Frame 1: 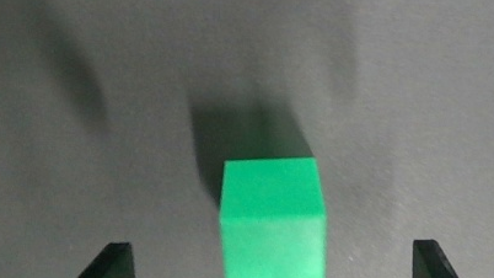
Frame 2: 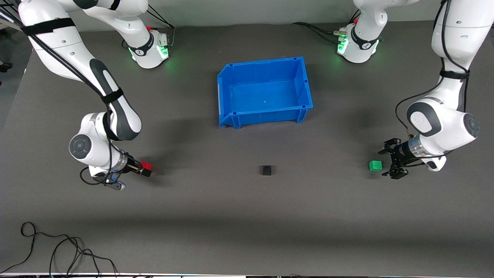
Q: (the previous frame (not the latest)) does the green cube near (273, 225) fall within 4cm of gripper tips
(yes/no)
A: Yes.
